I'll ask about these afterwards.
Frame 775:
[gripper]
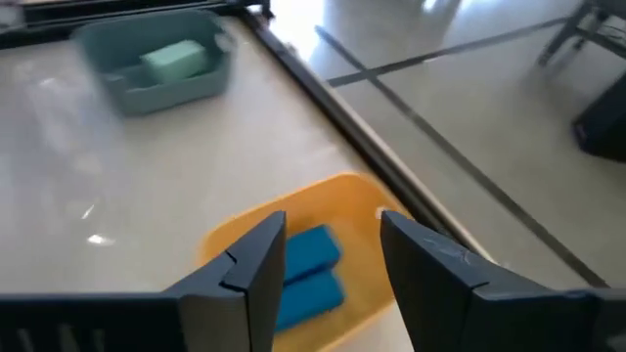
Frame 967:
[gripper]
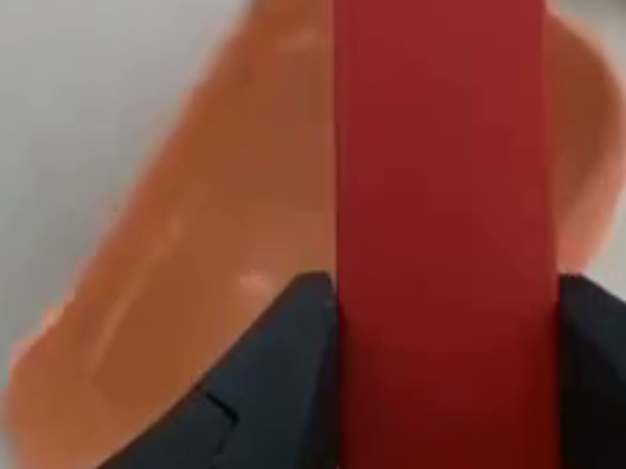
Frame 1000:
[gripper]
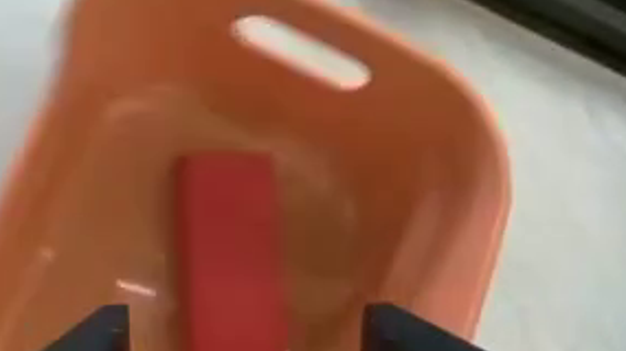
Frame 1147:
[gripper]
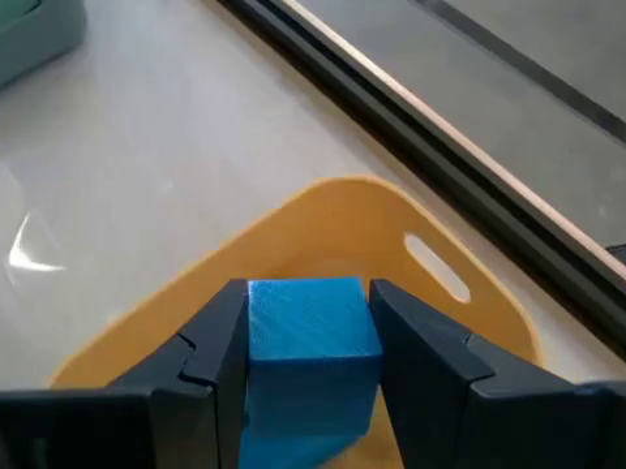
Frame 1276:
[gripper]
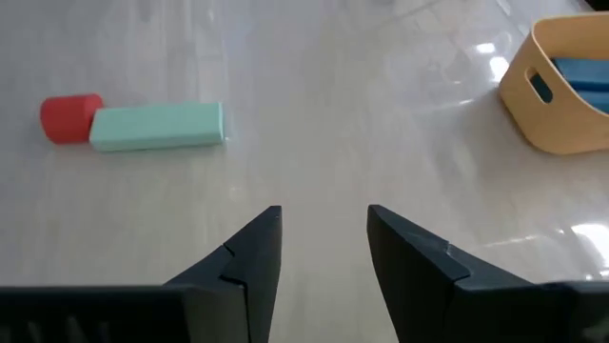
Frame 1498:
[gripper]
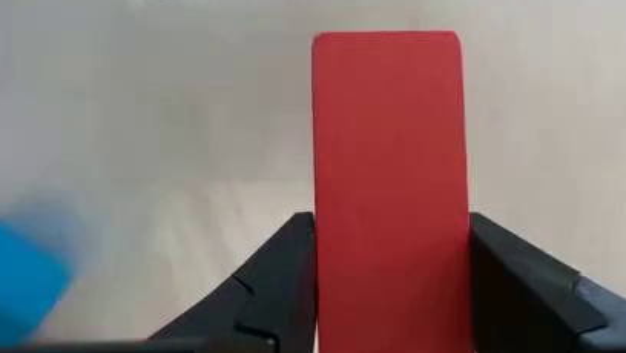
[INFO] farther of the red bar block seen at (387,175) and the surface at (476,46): The surface at (476,46)
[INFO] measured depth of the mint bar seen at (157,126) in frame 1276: 21.9 centimeters
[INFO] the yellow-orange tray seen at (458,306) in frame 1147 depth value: 15.8 centimeters
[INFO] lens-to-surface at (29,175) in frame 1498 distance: 15.3 centimeters
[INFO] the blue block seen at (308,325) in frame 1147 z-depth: 9.6 centimeters
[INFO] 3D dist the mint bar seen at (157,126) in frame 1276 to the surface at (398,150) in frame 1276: 18.1 centimeters
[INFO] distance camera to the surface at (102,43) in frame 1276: 27.7 centimeters
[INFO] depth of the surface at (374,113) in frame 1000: 18.2 centimeters
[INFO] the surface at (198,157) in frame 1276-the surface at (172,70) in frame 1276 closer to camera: The surface at (198,157) in frame 1276
